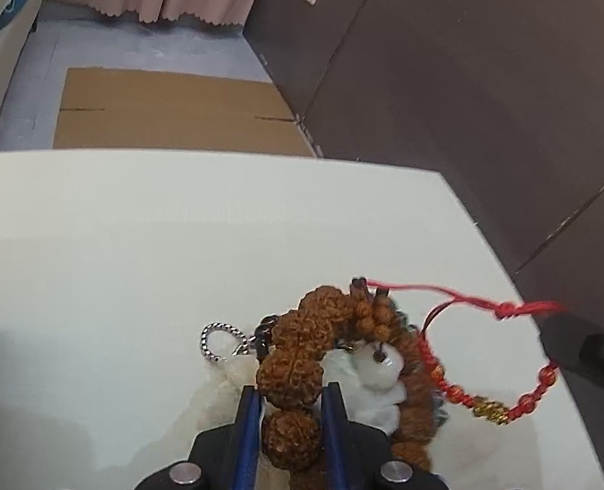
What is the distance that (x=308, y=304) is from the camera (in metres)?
0.148

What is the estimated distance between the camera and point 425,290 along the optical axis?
0.791 feet

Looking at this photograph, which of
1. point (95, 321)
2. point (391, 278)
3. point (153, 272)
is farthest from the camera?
point (391, 278)

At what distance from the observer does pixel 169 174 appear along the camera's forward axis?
0.723 ft

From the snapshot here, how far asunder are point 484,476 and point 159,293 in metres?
0.184

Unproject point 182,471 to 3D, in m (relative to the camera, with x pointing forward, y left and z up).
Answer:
(0.072, 0.025, -0.046)

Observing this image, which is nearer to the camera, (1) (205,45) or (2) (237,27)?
(1) (205,45)

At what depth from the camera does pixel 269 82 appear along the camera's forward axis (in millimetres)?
1349

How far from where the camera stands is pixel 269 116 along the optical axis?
119.2 cm

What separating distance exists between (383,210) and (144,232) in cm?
15.9

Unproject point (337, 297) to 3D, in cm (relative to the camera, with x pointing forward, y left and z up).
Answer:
(14.9, -1.3, -1.9)

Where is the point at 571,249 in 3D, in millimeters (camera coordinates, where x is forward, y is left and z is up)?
(537, -417, 4)

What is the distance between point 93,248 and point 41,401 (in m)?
0.075

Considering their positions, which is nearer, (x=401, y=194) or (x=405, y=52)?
(x=401, y=194)

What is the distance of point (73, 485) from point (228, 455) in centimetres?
7.6

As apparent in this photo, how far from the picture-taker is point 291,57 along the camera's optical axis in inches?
48.71

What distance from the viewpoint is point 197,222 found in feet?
0.676

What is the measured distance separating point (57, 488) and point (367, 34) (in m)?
1.058

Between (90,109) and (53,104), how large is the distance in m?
0.107

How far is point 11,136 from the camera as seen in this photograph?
0.763 m

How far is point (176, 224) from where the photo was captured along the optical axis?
200 millimetres

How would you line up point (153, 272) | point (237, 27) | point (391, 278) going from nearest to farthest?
1. point (153, 272)
2. point (391, 278)
3. point (237, 27)

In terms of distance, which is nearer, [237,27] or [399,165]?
[399,165]
